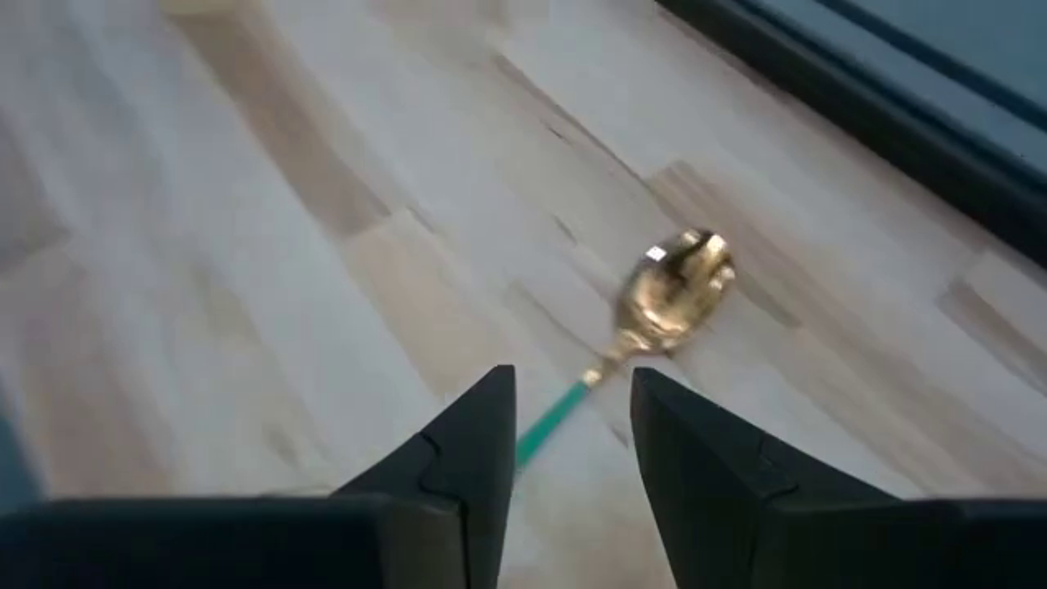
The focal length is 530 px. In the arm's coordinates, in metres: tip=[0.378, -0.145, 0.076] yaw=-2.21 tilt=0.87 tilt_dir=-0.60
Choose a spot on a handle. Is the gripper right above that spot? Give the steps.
Handle: at (548, 429)
Spot straight below the gripper: (566, 469)
Error right in the picture ~ -0.005 m
Error up in the picture ~ 0.014 m
Picture right, in the arm's axes = (cos(yaw), sin(yaw)) = (cos(-2.21), sin(-2.21)) = (-0.597, -0.803)
Picture up, in the arm's axes = (-sin(yaw), cos(yaw)) = (0.803, -0.597)
Move = error right * picture right + error up * picture up = -0.005 * (-0.597, -0.803) + 0.014 * (0.803, -0.597) = (0.014, -0.004) m
Target = tip + move = (0.378, -0.145) + (0.014, -0.004) = (0.392, -0.149) m
Length of the move = sqrt(0.014**2 + (-0.004)**2) = 0.015 m
Lined up (within 0.02 m)? 0.015 < 0.02, so yes
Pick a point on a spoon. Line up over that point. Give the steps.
Spoon: at (674, 285)
Spot straight below the gripper: (566, 469)
Error right in the picture ~ 0.042 m
Error up in the picture ~ 0.064 m
Picture right, in the arm's axes = (cos(yaw), sin(yaw)) = (cos(-2.21), sin(-2.21)) = (-0.597, -0.803)
Picture up, in the arm's axes = (-sin(yaw), cos(yaw)) = (0.803, -0.597)
Move = error right * picture right + error up * picture up = 0.042 * (-0.597, -0.803) + 0.064 * (0.803, -0.597) = (0.026, -0.072) m
Target = tip + move = (0.378, -0.145) + (0.026, -0.072) = (0.404, -0.217) m
Length of the move = sqrt(0.026**2 + (-0.072)**2) = 0.077 m
Lined up before the move (within 0.02 m)? 0.077 >= 0.02, so no
